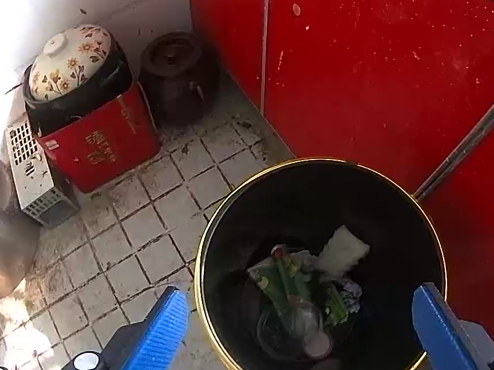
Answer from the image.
Query: Where would you grab the red box at (99,146), its right or left side, to pull it out toward the nearest side edge of the image?
Result: Left.
Query: Between saying the red box at (99,146) is on the photo's right and saying it is on the photo's left, which is the mistake, the first or the second?
Result: The first.
